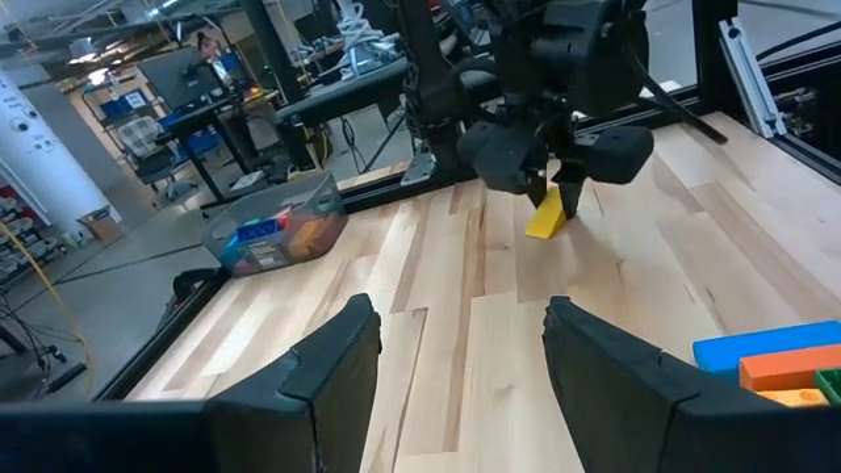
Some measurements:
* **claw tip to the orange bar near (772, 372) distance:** 212 millimeters
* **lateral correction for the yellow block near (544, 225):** right
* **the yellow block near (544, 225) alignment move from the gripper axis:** right: 115 millimeters, down: 83 millimeters
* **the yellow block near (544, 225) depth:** 449 millimeters
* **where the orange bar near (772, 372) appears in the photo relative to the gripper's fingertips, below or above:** below
